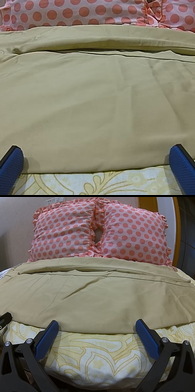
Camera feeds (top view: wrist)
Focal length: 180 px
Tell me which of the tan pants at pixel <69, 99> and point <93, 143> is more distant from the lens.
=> I think the tan pants at pixel <69, 99>.
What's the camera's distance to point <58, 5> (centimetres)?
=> I'd say 43.9 centimetres.
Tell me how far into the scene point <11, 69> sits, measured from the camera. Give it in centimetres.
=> Roughly 22.7 centimetres.
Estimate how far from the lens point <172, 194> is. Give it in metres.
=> I'd say 0.092 metres.
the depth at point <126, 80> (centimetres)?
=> The camera is 19.9 centimetres from point <126, 80>.
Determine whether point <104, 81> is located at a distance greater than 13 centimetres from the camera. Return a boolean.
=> true
